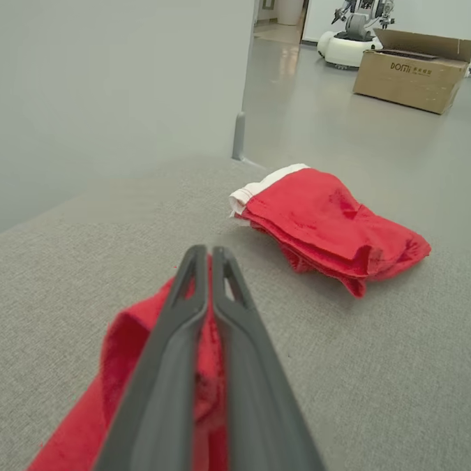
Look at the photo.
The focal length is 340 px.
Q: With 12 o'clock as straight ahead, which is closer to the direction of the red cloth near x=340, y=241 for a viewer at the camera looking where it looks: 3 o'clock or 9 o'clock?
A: 3 o'clock
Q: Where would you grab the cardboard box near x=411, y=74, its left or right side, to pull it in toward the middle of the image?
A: left
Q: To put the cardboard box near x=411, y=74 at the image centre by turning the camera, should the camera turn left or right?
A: right
